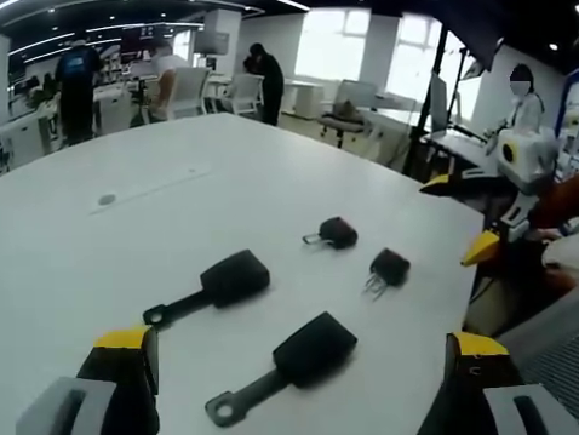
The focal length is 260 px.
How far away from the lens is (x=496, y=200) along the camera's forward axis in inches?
10.61

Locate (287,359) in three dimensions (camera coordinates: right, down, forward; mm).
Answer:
(-3, 131, 211)

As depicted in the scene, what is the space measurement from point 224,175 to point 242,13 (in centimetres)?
719.3

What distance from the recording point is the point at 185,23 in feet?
15.41

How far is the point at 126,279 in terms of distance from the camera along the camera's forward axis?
28.3 cm

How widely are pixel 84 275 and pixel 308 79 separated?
584.0 cm

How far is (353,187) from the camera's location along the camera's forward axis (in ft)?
1.94

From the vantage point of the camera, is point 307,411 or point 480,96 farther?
point 480,96

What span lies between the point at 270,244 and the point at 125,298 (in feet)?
0.74

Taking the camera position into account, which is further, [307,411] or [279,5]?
[279,5]

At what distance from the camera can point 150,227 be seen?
37.9 centimetres

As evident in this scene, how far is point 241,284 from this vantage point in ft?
0.93

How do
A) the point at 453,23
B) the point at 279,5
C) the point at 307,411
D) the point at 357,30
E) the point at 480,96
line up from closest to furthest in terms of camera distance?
the point at 307,411, the point at 453,23, the point at 480,96, the point at 357,30, the point at 279,5

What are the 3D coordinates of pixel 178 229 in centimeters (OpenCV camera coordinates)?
(-17.8, 2.0, 38.4)

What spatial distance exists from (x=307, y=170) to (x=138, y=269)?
18.34 inches

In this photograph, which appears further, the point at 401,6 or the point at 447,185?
the point at 401,6

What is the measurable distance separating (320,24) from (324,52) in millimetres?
733

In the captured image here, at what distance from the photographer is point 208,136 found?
0.81m

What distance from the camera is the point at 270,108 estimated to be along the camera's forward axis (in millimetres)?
3542

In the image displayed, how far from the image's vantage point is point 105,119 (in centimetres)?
209.7

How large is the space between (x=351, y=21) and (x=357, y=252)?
221.29 inches

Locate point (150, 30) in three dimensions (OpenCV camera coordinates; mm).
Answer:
(-2076, -2711, 2598)

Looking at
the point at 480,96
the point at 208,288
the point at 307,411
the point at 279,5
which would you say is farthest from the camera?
the point at 279,5
